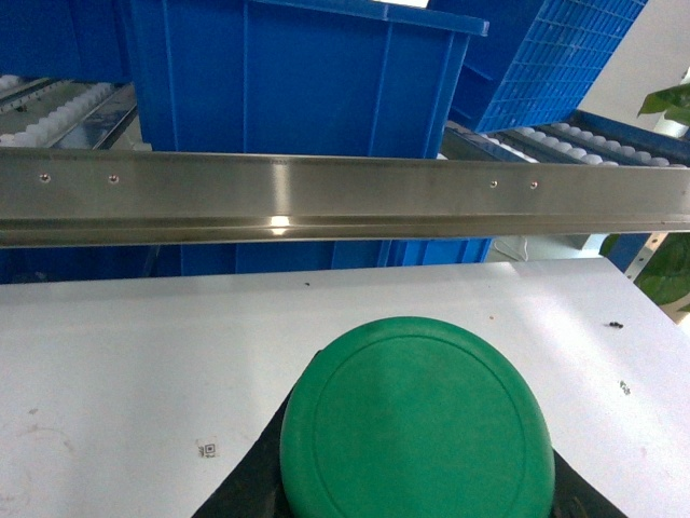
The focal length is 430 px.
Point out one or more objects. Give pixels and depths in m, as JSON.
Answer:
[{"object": "green button", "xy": [415, 421], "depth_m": 0.066}]

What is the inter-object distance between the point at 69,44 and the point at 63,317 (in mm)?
543

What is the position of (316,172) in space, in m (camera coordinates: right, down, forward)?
(-0.038, -0.093, 0.436)

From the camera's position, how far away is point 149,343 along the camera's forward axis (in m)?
0.44

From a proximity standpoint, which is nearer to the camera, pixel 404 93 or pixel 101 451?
pixel 101 451

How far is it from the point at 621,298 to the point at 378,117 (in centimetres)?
45.5

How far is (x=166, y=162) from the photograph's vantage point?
0.40m

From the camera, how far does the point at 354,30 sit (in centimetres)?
39.8

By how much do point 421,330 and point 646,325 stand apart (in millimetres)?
656

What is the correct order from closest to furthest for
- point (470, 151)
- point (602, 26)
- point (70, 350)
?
point (70, 350)
point (470, 151)
point (602, 26)

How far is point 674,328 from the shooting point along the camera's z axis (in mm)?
597

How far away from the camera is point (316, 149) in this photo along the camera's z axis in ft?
1.51

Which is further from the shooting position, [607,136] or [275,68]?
[607,136]

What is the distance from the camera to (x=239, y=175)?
1.379 ft

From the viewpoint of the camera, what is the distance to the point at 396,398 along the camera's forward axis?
2.65 inches

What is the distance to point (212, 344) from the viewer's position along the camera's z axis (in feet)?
1.49

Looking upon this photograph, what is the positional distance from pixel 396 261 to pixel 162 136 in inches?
23.93

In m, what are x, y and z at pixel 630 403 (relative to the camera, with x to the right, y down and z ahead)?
(0.309, 0.156, 0.485)
